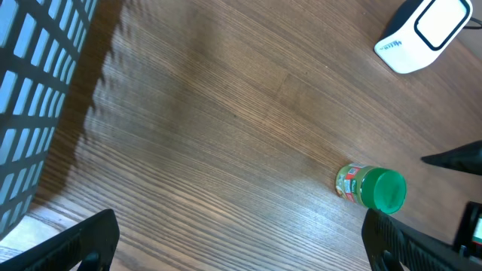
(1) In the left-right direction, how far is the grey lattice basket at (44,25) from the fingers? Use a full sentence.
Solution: Measured sideways from the fingers, the position of the grey lattice basket is 135 mm to the left.
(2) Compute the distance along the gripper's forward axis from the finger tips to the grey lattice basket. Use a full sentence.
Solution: Measured along the approach axis, the fingertips are short of the grey lattice basket by 112 mm.
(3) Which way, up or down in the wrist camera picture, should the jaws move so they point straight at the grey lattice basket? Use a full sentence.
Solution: Pointing the TCP at the grey lattice basket means moving it in the image up.
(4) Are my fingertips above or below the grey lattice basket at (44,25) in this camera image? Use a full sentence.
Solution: The fingertips appear below the grey lattice basket at (44,25) in the camera image.
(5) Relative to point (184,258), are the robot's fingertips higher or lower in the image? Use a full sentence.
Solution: In the image, the robot's fingertips appear higher than point (184,258).
